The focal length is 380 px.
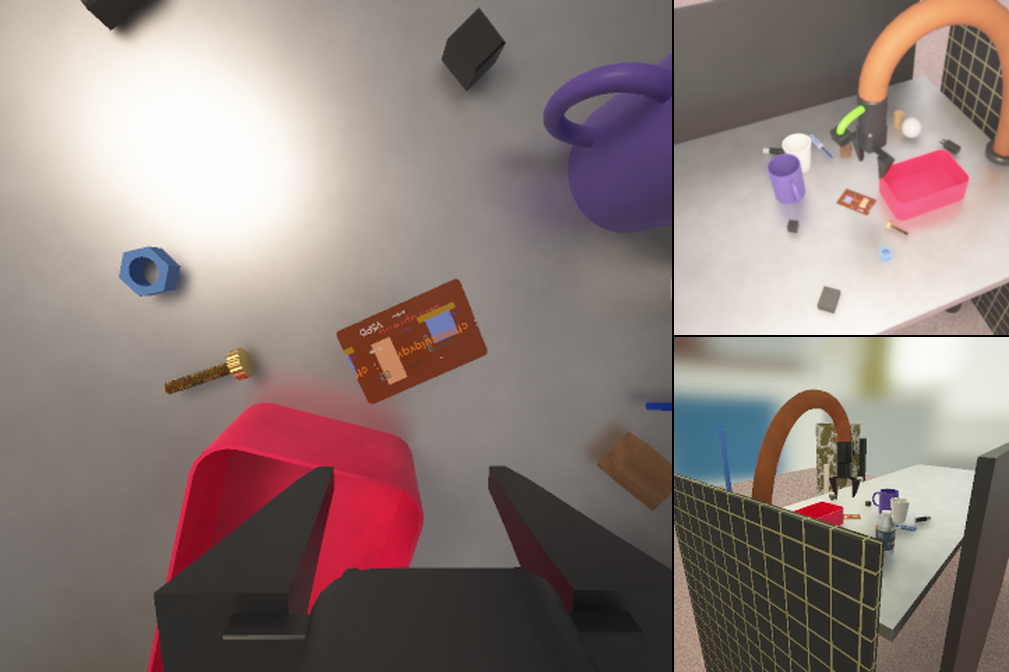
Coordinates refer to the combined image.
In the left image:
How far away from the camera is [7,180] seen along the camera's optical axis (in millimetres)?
254

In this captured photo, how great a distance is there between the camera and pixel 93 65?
0.780 ft

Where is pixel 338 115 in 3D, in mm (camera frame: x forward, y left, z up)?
(225, -4, 127)

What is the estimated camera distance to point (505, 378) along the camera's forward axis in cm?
23.6

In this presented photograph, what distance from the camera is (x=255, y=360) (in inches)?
10.00

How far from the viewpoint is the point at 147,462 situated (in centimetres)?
27.4

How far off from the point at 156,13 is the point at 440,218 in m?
0.191

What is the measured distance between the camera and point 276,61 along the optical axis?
0.225 m

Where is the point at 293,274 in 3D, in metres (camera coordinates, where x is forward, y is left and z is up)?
(0.242, 0.023, 0.037)

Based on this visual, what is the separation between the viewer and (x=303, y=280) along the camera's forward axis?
0.242m

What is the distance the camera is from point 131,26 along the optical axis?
232mm
